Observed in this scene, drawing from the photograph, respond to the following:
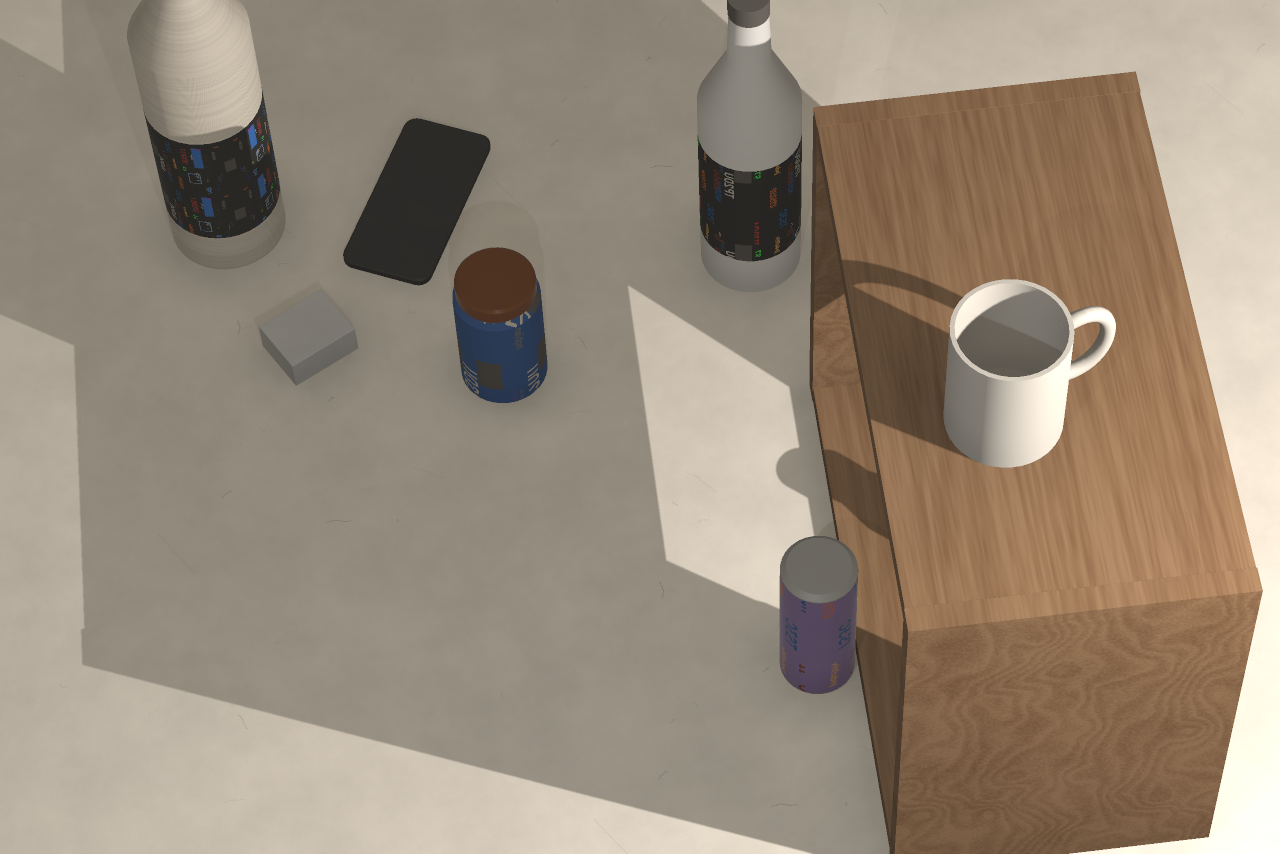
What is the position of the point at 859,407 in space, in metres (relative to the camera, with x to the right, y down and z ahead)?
(0.161, -0.014, 2.674)

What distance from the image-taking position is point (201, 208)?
8.916ft

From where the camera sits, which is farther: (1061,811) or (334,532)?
(334,532)

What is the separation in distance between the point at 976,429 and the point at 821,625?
0.280 meters

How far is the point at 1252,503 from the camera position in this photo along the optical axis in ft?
8.655

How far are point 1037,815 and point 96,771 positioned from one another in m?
0.655

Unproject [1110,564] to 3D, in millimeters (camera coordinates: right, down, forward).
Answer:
(288, 84, 2231)

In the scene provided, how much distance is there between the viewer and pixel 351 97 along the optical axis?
2.869 meters

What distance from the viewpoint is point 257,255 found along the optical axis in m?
2.780

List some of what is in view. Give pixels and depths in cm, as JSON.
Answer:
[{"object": "block", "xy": [308, 337], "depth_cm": 271.2}, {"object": "mug", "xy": [1014, 347], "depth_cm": 228.7}]

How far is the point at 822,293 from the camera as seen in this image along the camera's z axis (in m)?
2.584

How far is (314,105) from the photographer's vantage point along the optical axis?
9.403 ft

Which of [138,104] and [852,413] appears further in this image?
[138,104]

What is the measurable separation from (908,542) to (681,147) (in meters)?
0.668

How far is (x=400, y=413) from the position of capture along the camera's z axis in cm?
270.4

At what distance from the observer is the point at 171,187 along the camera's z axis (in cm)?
271.4

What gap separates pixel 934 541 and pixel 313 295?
2.199 feet

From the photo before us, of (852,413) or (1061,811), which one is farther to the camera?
(852,413)
